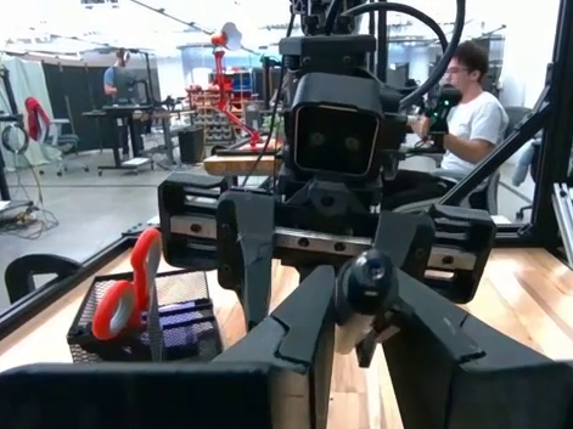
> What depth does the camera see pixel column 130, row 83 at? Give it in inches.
Approx. 201.5 inches
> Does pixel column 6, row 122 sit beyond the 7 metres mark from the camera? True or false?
False
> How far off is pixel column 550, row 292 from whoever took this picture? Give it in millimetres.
Approx. 484 millimetres
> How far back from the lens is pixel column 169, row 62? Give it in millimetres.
Approx. 5081 millimetres
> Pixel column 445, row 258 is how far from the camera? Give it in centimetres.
Approx. 21.1 centimetres
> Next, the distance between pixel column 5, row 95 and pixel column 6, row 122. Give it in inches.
Approx. 12.4 inches
